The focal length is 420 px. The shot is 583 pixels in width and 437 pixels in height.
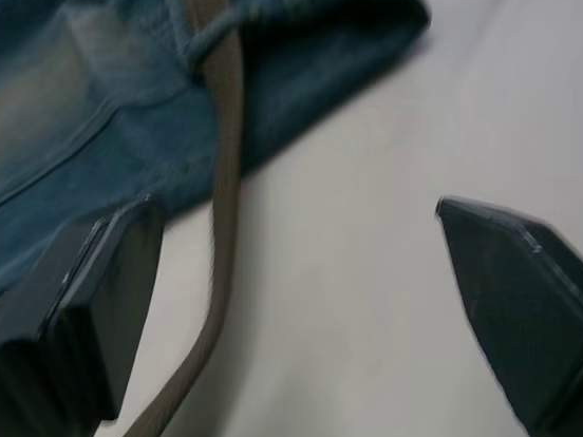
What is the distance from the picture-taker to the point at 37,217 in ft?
0.689

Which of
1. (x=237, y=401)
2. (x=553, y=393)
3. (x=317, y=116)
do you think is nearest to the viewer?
(x=553, y=393)

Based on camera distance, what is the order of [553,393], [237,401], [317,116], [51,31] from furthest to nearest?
[51,31] > [317,116] > [237,401] > [553,393]

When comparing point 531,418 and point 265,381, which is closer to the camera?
point 531,418

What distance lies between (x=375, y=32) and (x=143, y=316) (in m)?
0.195

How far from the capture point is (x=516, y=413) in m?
0.074

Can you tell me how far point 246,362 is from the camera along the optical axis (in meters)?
0.153

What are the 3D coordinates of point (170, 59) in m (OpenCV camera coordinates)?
(-0.070, -0.092, 0.233)

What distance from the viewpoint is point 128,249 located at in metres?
0.071

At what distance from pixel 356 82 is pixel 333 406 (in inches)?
5.91

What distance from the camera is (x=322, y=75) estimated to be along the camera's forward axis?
0.211 m

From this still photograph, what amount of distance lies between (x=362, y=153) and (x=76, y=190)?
149 millimetres

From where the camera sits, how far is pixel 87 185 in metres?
0.213

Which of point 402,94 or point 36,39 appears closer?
point 402,94

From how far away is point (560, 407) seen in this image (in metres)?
0.066

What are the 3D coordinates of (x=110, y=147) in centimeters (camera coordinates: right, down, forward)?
(-9.8, -3.9, 21.9)

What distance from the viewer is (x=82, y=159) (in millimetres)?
220

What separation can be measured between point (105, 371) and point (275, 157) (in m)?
0.146

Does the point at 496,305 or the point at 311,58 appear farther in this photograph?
the point at 311,58

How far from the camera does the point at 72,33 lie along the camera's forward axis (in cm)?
27.3

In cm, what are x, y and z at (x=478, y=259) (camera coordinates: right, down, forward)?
(3.7, 0.8, 8.5)

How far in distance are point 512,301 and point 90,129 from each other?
22.2 cm

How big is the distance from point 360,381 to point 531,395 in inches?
3.01
